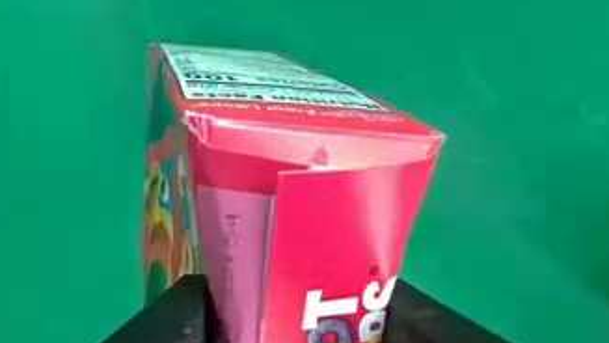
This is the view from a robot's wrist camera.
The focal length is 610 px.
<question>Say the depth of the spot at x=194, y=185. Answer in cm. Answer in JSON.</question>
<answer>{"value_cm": 9.3}</answer>
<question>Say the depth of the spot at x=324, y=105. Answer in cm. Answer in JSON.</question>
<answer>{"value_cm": 10.7}</answer>
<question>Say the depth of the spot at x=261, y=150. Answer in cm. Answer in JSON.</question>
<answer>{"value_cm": 8.8}</answer>
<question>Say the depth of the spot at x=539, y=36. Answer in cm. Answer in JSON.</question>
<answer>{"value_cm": 27.2}</answer>
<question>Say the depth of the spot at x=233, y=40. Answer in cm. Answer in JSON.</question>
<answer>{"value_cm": 26.3}</answer>
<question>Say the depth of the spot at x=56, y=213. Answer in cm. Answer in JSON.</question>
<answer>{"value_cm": 26.9}</answer>
